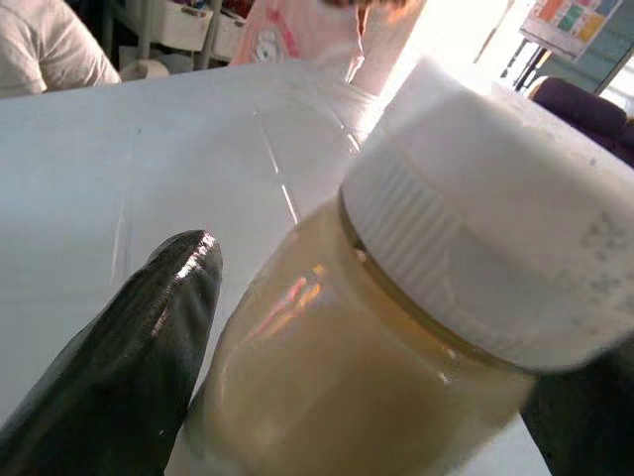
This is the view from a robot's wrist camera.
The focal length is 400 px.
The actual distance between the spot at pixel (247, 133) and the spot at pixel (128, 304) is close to 271 millimetres.
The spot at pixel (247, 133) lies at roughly 316 millimetres from the camera.
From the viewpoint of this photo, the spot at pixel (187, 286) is 75 millimetres away.
